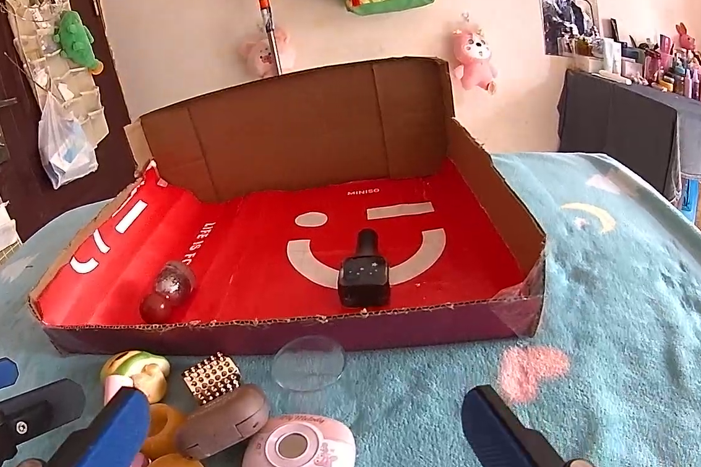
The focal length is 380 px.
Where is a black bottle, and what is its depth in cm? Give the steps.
Location: (363, 276)
Edge pixels: (340, 268), (388, 268)
Size in pixels = 388 - 340 = 48 px
True size ≈ 3.2 cm
Depth = focal length * true size / size in pixels = 380 * 3.2 / 48 = 25.3 cm
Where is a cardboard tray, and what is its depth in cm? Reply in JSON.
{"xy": [260, 184], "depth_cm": 44.1}
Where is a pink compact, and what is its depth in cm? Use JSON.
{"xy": [297, 461], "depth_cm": 15.1}
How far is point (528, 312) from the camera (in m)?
0.182
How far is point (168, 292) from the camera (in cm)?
28.4
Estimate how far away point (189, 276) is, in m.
0.298
